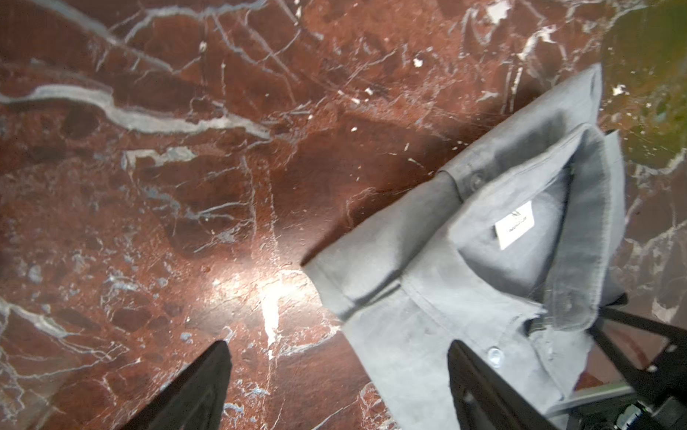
the spot at pixel (353,103) further than 3 inches from cam yes
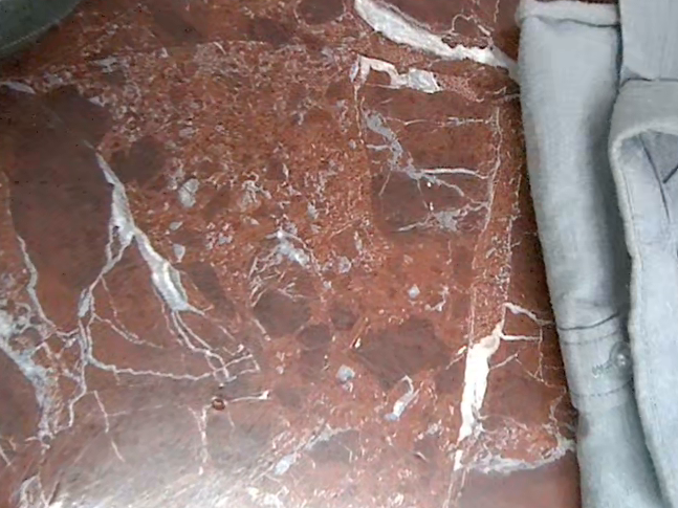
the spot at pixel (668,280) further than 7 inches from cam yes
